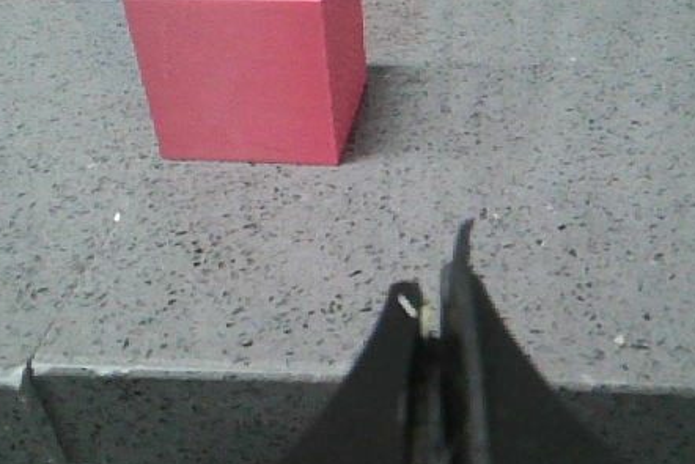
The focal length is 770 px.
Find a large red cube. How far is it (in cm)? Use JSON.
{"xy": [244, 19], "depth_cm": 23.4}
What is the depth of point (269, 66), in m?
0.242
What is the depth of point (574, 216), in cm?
23.4
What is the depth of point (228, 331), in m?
0.199
